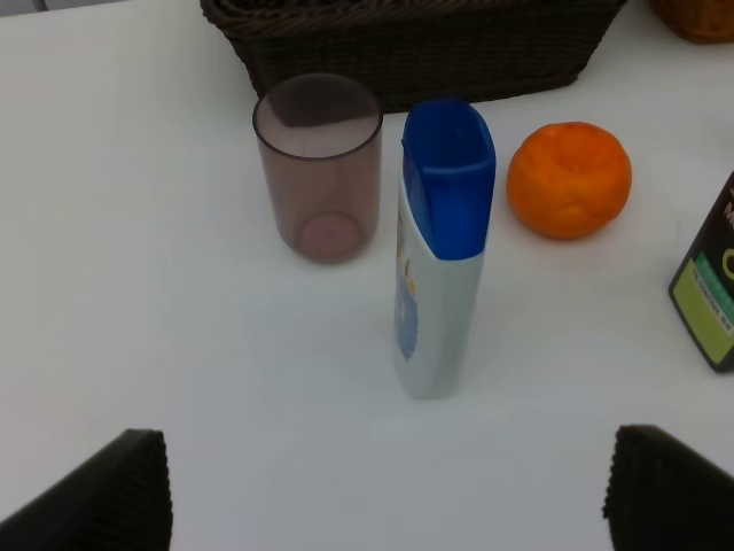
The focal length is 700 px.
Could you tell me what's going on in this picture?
A gripper is held over a white table with a see-through mauve cup, a white bottle with a blue cap, a round orange fruit, a dark box with green on it and a dark woven basket.
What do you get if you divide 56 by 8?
Dividing 56 by 8 gives 7.
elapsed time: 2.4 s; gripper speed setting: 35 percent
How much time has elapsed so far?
2.4 s
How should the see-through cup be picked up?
Gently, by its sides, without squeezing hard.
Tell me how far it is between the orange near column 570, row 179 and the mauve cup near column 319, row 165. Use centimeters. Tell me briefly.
I'd say 15.3 centimeters.
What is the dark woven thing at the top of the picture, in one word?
Basket
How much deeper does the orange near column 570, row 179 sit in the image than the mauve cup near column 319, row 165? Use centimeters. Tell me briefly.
by 5.4 centimeters
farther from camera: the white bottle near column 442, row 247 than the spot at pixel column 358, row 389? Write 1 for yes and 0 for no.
0
